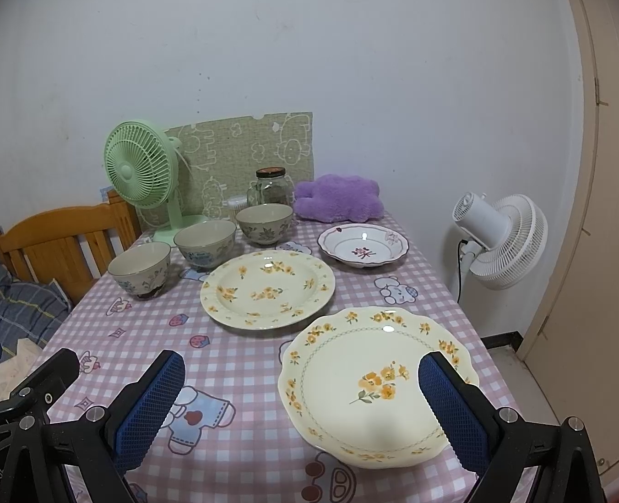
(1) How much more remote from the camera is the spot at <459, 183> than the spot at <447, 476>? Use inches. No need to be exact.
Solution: 24
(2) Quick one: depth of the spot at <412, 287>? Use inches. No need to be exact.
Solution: 18
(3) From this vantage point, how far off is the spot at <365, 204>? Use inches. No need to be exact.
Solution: 27
